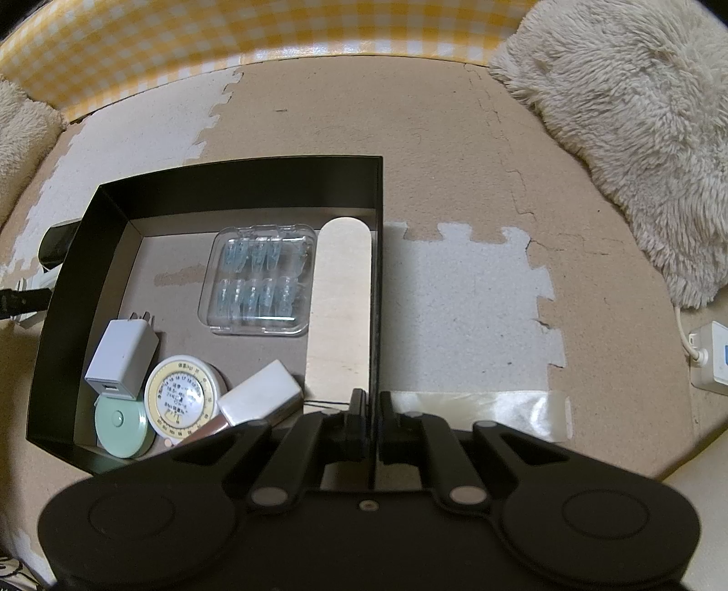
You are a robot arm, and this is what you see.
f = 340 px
**Question:** Is pixel [242, 400] at a shallower depth than pixel [455, 473]?
**Answer:** Nope

**Question:** Which is the more distant of pixel [148, 256] and pixel [207, 53]?
**Answer:** Pixel [207, 53], it's more distant.

**Question:** Estimate the distance between the camera and pixel [388, 257]. In cm, please.
**Answer:** Roughly 22.3 cm from the viewpoint.

**Question:** Compared with pixel [270, 97], is pixel [202, 290] farther from the camera?
**Answer:** Nope

**Question:** How far are pixel [148, 256] and pixel [207, 53] from each other, in cm?
**Answer:** That's roughly 32.4 cm.

